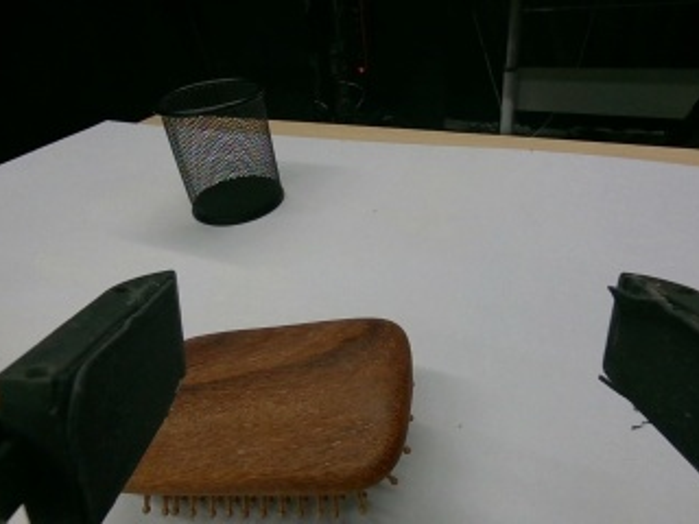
Range to the brush located at (293, 402)?
a. 3.3 inches b. 0.7 inches c. 1.6 inches d. 6.8 inches
-> d
Under 10 inches from the camera, the point at (149, 147)?
a. Yes b. No
-> b
which one closer to camera, the point at (601, 49) or the point at (258, 243)?
a. the point at (601, 49) b. the point at (258, 243)
-> b
Is the distance from the camera to the point at (475, 415) greater than the distance to the point at (483, 169)?
a. No b. Yes
-> a
